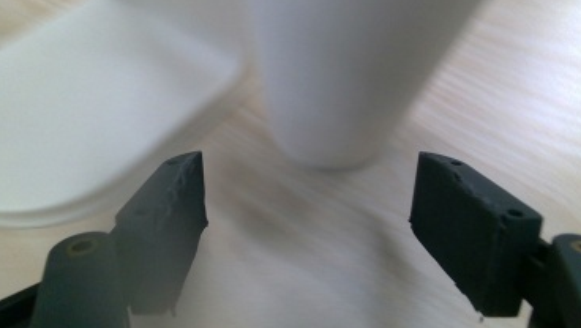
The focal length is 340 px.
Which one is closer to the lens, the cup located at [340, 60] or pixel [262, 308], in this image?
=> the cup located at [340, 60]
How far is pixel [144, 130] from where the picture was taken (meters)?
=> It's 0.138 m away.
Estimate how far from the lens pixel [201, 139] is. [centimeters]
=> Close to 14.3 cm.
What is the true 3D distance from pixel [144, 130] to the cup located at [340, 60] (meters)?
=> Around 0.092 m, point to point.
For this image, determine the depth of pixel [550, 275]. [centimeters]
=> Maybe 6.2 cm.
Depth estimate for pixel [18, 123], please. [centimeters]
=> Approximately 13.7 cm.
